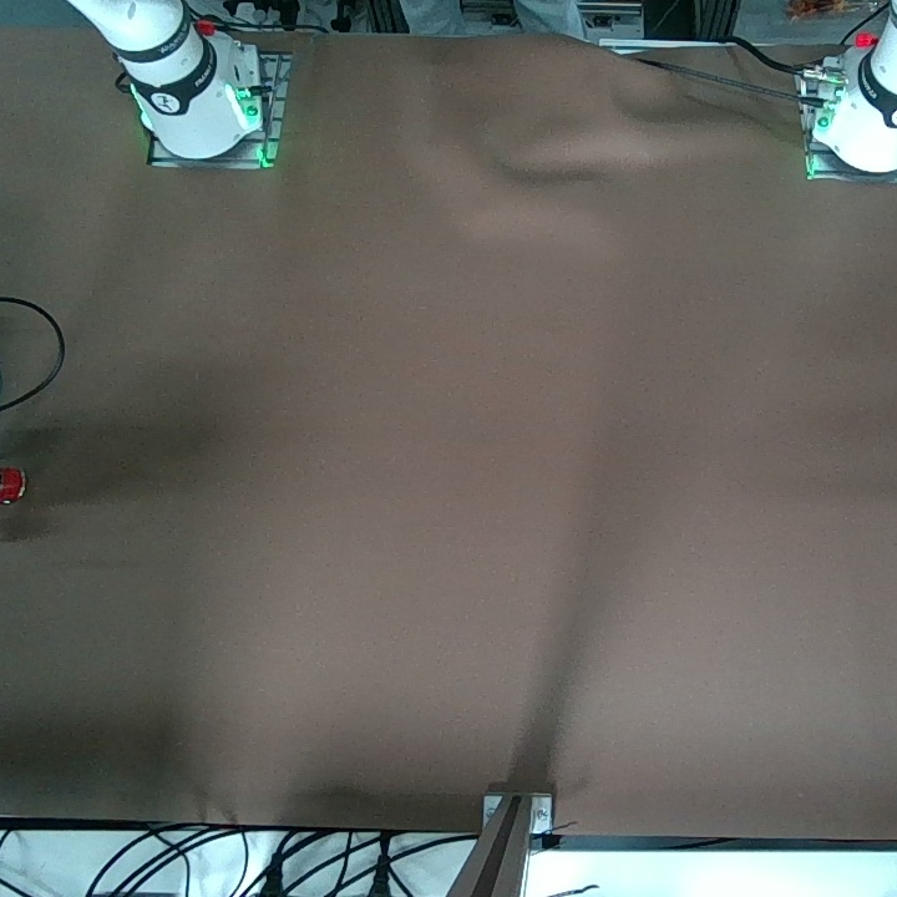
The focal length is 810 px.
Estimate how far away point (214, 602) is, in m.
1.036
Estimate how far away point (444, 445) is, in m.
1.105
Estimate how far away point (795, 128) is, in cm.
126.7
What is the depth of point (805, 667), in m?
1.012
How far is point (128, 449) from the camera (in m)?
1.104
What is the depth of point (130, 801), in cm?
96.0
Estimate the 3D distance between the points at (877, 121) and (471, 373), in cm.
68.9
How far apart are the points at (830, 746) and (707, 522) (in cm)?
30.6
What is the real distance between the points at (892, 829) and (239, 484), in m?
0.918
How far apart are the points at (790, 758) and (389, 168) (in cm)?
99.9
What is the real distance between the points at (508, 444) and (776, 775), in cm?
53.1
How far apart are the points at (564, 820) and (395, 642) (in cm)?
29.4
